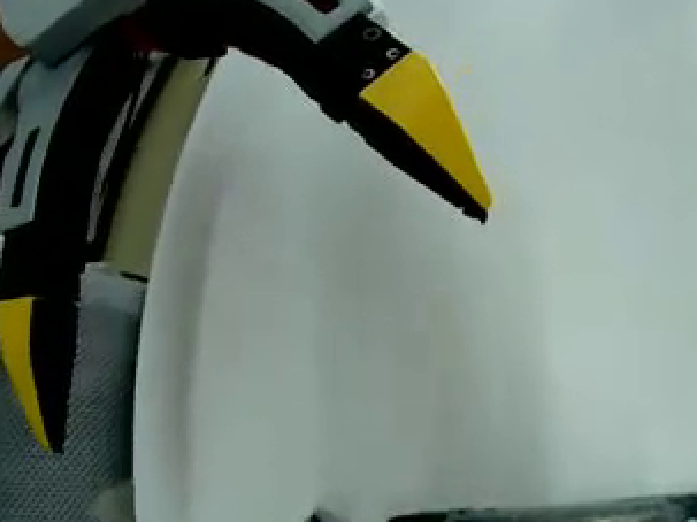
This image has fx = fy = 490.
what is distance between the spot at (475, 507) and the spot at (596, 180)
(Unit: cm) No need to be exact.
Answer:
16 centimetres
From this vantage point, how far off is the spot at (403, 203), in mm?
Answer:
239 millimetres
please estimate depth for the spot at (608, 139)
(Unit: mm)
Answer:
219 millimetres
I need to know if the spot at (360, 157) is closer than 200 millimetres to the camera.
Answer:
no
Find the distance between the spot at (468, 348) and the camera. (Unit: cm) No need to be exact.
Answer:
20 centimetres
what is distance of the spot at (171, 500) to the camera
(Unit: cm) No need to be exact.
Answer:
22 centimetres
